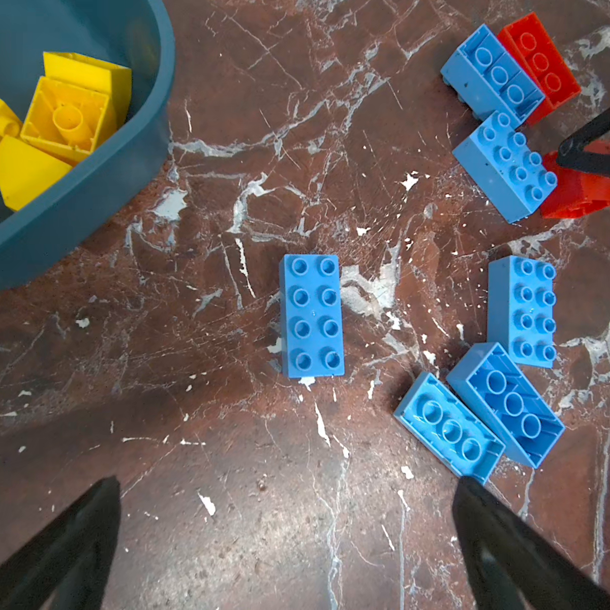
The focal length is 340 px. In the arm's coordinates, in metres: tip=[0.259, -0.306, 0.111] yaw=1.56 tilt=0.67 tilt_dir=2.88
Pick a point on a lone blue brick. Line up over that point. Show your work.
Lone blue brick: at (312, 315)
Going straight down, the gripper lands at: (247, 434)
Offset right in the picture ≈ 0.032 m
Offset up in the picture ≈ 0.060 m
Picture right, in the arm's axes = (cos(yaw), sin(yaw)) = (cos(1.56), sin(1.56)) = (0.011, 1.000)
Picture up, in the arm's axes = (-sin(yaw), cos(yaw)) = (-1.000, 0.011)
Move = offset right * picture right + offset up * picture up = 0.032 * (0.011, 1.000) + 0.060 * (-1.000, 0.011) = (-0.060, 0.033) m
New position = tip + move = (0.259, -0.306) + (-0.060, 0.033) = (0.199, -0.273) m
Length of the move = sqrt((-0.060)^2 + 0.033^2) = 0.068 m
Lined up to begin with (within 0.02 m)? 0.068 >= 0.02, so no
